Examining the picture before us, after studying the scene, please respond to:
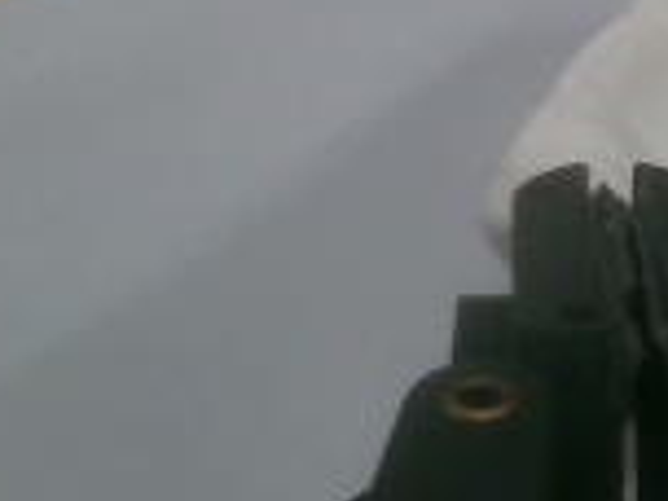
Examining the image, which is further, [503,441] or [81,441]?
[81,441]

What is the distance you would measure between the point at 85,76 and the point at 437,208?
0.07 meters

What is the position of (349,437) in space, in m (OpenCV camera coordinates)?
(0.003, 0.029, 0.155)

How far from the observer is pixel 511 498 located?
6.1 cm

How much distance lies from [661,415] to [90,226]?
0.12m

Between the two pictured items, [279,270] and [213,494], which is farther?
[279,270]

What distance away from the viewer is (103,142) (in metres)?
0.19

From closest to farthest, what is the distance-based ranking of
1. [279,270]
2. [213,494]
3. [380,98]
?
[213,494], [279,270], [380,98]

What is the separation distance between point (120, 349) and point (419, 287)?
50mm

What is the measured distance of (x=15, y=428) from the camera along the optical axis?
0.507ft

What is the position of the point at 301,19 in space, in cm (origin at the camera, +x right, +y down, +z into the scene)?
(-0.6, -5.1, 21.1)

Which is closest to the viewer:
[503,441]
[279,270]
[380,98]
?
[503,441]

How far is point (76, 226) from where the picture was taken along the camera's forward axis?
0.579 ft

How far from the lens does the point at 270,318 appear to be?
0.547 ft

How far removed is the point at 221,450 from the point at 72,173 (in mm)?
61

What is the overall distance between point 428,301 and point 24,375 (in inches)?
2.55

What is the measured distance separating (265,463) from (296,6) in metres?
0.11

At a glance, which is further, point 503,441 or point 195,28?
point 195,28

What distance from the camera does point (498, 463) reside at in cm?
6.4

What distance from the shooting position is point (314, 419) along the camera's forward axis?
15.7cm

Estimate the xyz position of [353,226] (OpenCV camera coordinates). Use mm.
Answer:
(4, -5, 178)

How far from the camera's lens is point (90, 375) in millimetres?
160

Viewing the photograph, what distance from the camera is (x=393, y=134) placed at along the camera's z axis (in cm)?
19.1
